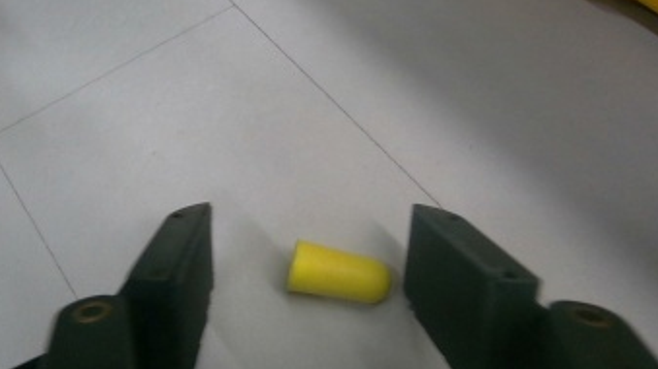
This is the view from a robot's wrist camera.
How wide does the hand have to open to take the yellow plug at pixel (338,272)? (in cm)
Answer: 1.1cm.
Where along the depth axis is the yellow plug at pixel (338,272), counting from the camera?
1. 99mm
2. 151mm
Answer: 1.
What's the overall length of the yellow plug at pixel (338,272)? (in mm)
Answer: 24mm.
